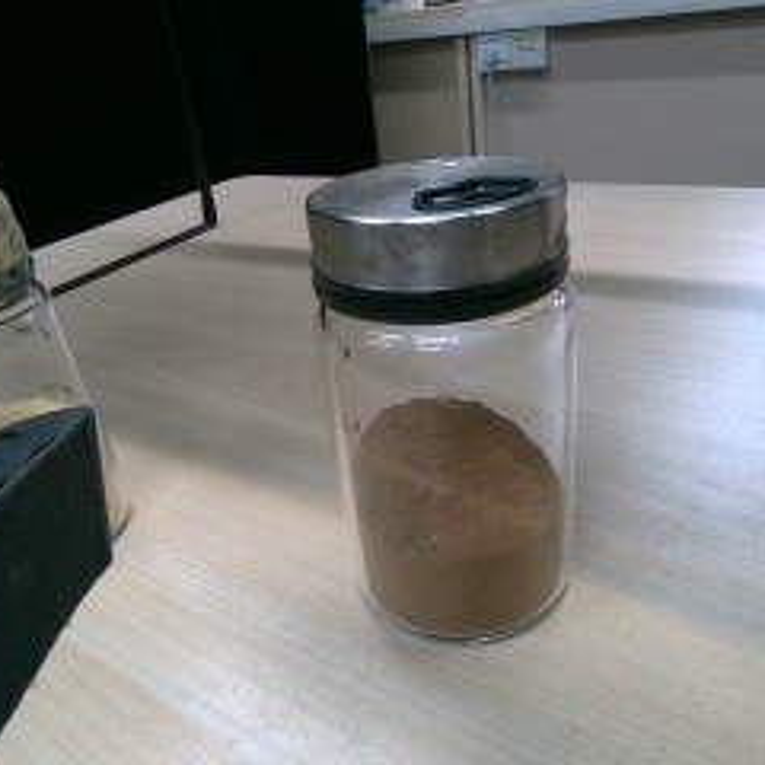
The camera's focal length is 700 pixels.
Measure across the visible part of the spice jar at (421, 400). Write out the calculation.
Physical size ≈ 5.3 cm
Endpoints: (331, 405), (570, 394)
Size in pixels = √((570 − 331)² + (405 − 394)²) = 239 px
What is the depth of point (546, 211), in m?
0.132
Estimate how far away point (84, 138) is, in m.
1.190
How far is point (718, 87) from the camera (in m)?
1.443
